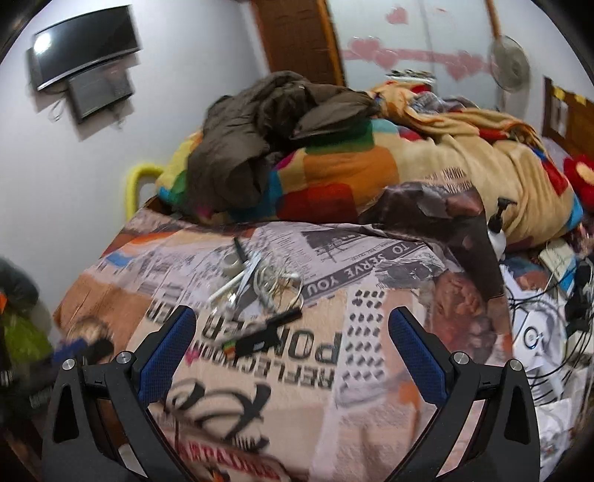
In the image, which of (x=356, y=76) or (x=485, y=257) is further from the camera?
(x=356, y=76)

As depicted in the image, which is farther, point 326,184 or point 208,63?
point 208,63

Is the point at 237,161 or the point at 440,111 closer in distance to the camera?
the point at 237,161

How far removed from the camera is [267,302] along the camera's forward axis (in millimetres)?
295

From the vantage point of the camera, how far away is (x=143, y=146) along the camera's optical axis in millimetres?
1124

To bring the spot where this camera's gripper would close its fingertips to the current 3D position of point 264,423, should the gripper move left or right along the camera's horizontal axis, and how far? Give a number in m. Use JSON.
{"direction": "left", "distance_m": 0.029}

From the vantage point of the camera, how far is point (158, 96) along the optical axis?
1.12 m

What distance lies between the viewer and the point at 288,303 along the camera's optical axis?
0.30 meters

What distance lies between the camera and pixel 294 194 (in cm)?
46.3

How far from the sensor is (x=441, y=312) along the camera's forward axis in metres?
0.26

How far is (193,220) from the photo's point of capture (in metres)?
0.68

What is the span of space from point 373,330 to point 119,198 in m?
1.40

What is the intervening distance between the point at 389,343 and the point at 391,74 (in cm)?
177.8

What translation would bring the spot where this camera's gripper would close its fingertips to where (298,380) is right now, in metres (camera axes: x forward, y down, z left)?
(0.092, 0.113, -0.008)

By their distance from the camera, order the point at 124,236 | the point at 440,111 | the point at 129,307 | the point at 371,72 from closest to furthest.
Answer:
1. the point at 129,307
2. the point at 440,111
3. the point at 124,236
4. the point at 371,72

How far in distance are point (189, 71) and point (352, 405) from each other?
2.06m

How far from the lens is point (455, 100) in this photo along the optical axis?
43.3 cm

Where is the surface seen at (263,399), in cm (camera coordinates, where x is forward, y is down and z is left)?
(21.1, 17.1, 2.9)

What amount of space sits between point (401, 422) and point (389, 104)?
0.67 metres

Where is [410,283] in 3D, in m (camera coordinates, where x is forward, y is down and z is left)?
(0.271, 0.050, -0.160)

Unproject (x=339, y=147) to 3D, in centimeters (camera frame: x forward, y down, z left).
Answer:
(43.6, -20.3, -10.1)

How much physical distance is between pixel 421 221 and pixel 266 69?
9.115 ft

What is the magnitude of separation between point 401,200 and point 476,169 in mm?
187

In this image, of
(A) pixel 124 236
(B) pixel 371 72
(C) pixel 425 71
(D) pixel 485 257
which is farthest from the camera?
(B) pixel 371 72

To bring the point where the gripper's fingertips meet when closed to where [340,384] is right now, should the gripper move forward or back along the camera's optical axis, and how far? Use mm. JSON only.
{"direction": "forward", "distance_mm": 77}

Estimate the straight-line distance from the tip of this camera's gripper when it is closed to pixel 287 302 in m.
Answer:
0.17

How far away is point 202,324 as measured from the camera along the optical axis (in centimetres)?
30.1
